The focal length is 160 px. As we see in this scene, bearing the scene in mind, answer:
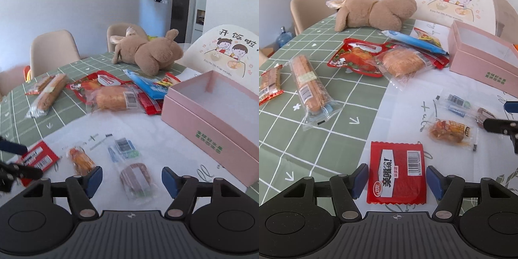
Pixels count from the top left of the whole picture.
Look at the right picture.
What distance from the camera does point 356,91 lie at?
23.6 centimetres

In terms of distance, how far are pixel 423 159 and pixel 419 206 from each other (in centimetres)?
5.3

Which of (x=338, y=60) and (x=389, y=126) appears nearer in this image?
(x=389, y=126)

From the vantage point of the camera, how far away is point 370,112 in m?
0.214

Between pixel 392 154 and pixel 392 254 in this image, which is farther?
pixel 392 154

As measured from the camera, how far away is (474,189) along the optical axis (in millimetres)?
82

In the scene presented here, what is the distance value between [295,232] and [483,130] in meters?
0.244

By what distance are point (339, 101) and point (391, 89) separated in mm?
81

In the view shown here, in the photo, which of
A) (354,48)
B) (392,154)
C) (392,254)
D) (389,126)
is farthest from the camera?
(354,48)

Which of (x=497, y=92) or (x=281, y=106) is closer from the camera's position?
(x=281, y=106)

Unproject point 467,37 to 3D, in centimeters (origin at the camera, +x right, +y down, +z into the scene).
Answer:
(22.7, -26.9, 36.3)

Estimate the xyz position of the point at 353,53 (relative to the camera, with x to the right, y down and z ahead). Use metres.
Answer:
(-0.064, -0.139, 0.262)

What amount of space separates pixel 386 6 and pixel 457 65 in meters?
0.247

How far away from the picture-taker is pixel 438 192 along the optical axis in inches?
3.93

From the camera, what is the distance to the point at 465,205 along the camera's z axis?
0.475 feet

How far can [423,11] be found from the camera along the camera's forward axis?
0.426 meters

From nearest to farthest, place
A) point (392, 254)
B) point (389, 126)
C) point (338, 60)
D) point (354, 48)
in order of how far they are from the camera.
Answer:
point (392, 254), point (389, 126), point (338, 60), point (354, 48)

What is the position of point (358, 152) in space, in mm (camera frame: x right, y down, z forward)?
(-34, 26, 181)

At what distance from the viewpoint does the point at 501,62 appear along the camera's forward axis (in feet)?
0.739

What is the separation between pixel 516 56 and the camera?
0.292m

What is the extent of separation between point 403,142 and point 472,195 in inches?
4.56

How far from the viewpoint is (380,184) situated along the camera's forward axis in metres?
0.154

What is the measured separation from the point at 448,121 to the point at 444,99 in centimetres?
6.3
